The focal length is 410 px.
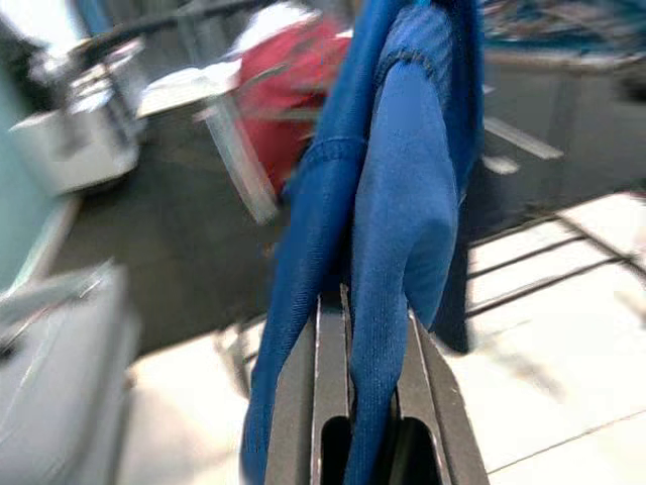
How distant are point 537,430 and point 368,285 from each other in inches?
36.91

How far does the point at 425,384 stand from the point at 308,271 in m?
0.04

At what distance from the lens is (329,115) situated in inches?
4.39

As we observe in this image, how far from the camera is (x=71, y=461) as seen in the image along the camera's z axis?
634 mm

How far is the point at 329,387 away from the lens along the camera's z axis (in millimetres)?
68

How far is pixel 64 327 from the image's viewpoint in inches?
31.37

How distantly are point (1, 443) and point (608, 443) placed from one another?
105.3 centimetres

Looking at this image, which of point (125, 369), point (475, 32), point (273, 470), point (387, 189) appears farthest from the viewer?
point (125, 369)

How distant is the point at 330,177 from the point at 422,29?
5.0cm

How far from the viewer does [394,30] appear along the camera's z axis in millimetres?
115

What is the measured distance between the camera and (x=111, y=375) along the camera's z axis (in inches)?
29.39

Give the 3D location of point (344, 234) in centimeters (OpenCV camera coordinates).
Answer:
(0.4, -0.2, 9.7)

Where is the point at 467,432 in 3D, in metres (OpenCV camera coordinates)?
(0.022, 0.030, 0.064)

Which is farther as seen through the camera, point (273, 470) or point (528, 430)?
point (528, 430)

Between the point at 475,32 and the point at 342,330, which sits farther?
the point at 475,32

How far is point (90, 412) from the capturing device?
67.1 centimetres

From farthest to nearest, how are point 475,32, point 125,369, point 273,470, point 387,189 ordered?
point 125,369
point 475,32
point 387,189
point 273,470

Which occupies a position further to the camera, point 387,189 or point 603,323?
point 603,323

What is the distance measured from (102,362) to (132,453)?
29.2 cm

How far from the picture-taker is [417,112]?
0.10 metres

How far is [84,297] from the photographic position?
0.86 m

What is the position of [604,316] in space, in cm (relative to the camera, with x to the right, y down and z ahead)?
(68.2, 18.6, 100.8)

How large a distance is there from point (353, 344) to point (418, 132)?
0.05m
